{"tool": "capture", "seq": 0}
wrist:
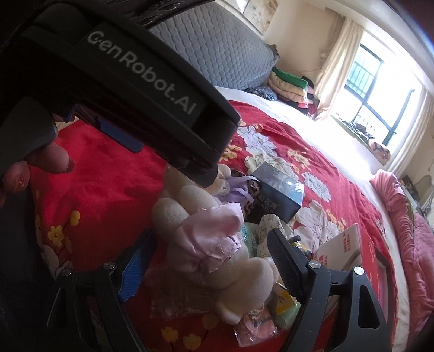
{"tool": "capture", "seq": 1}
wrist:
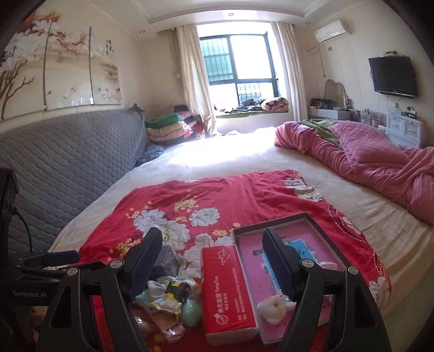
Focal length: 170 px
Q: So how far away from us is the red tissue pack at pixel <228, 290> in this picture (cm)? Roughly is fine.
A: 22 cm, roughly.
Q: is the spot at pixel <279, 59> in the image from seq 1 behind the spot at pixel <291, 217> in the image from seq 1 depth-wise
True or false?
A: True
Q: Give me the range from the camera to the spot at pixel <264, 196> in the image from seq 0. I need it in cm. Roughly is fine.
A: Somewhere near 19 cm.
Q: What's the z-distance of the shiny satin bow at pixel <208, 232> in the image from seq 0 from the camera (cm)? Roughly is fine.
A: Roughly 10 cm from the viewpoint.
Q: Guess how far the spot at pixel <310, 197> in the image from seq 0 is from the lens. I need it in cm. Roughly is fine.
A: About 31 cm from the camera.
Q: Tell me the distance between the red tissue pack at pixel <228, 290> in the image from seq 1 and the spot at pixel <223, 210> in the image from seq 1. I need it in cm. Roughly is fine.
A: They're about 36 cm apart.
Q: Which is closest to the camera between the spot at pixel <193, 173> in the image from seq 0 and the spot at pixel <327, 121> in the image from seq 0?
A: The spot at pixel <193, 173> in the image from seq 0 is closer.
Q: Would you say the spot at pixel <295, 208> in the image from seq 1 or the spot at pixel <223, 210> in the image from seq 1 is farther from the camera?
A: Probably the spot at pixel <223, 210> in the image from seq 1.
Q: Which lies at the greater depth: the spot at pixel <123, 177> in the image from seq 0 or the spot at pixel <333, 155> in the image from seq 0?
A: The spot at pixel <333, 155> in the image from seq 0 is farther.
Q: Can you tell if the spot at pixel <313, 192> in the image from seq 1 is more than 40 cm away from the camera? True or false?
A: True
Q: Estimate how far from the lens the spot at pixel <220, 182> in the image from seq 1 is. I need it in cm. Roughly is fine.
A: I'd estimate 76 cm.
